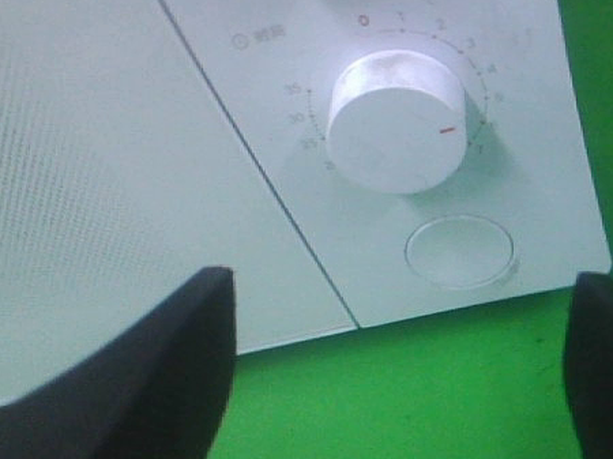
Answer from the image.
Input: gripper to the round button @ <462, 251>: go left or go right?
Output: Right
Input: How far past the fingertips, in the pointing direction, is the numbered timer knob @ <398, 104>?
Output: 5.6 cm
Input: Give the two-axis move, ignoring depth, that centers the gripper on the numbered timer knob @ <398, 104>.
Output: 0.0 cm to the left, then 2.2 cm up
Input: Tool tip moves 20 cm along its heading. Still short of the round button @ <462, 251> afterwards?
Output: Nope
